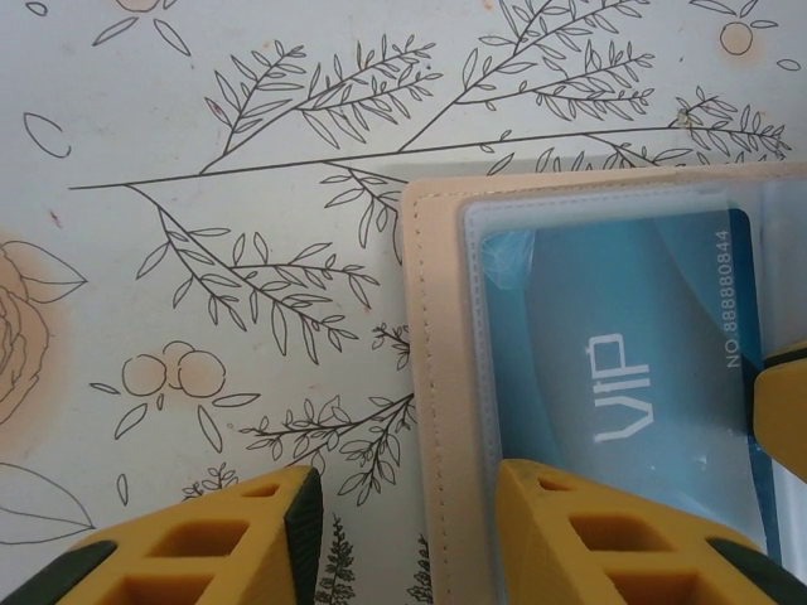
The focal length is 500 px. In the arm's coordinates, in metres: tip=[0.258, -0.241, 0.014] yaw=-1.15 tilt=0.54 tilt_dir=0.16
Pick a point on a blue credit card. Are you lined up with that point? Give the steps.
Blue credit card: at (631, 354)
Spot straight below the gripper: (402, 477)
Gap right in the image ≈ 0.045 m
Gap up in the image ≈ 0.024 m
Image right, in the arm's axes = (cos(yaw), sin(yaw)) = (cos(-1.15), sin(-1.15)) = (0.408, -0.913)
Image up, in the arm's axes = (-sin(yaw), cos(yaw)) = (0.913, 0.408)
Move = gap right * image right + gap up * image up = 0.045 * (0.408, -0.913) + 0.024 * (0.913, 0.408) = (0.040, -0.031) m
Goal = tip + move = (0.258, -0.241) + (0.040, -0.031) = (0.298, -0.272) m
Distance to move = sqrt(0.040^2 + (-0.031)^2) = 0.051 m
Lined up (within 0.02 m)? 0.051 >= 0.02, so no
